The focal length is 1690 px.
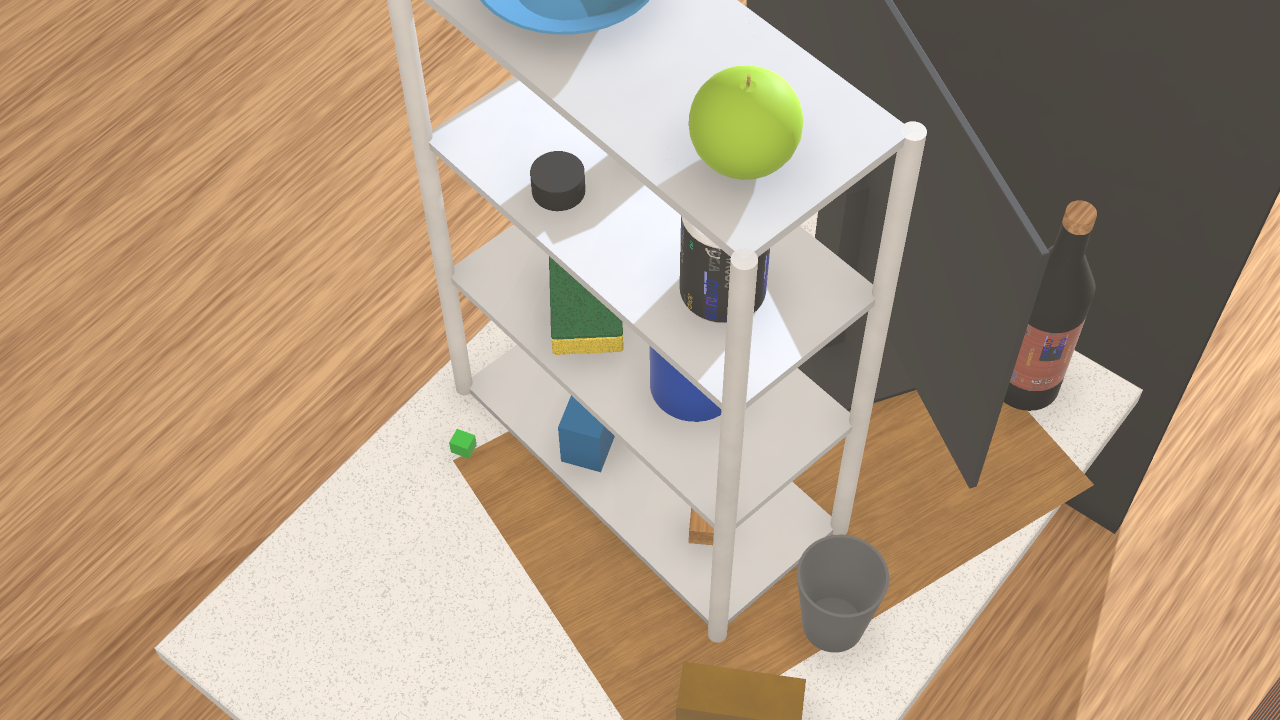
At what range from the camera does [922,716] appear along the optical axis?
2.33 meters

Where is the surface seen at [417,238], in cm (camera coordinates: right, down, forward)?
(-36.9, -20.2, 280.7)

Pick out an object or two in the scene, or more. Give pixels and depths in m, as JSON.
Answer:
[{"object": "bottle", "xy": [1055, 314], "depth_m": 1.726}, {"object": "cylinder", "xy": [557, 181], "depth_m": 1.485}]

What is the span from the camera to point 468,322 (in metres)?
2.71

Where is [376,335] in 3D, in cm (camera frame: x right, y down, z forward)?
(-42.0, -3.9, 269.7)

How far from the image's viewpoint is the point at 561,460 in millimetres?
1830

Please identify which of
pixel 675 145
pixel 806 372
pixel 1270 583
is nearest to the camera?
pixel 675 145

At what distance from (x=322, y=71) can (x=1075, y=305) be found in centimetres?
171.0

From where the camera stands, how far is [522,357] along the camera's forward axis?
1909 mm

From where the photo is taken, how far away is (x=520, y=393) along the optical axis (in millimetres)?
1882

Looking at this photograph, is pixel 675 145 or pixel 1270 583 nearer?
pixel 675 145

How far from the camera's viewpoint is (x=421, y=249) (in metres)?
2.79

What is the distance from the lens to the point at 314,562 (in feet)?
5.83

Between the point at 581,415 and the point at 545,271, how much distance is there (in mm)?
165

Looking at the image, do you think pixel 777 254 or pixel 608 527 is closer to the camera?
pixel 777 254

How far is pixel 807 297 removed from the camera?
1444 millimetres

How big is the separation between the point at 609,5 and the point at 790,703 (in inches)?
27.20

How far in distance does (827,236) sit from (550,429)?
36.8 centimetres
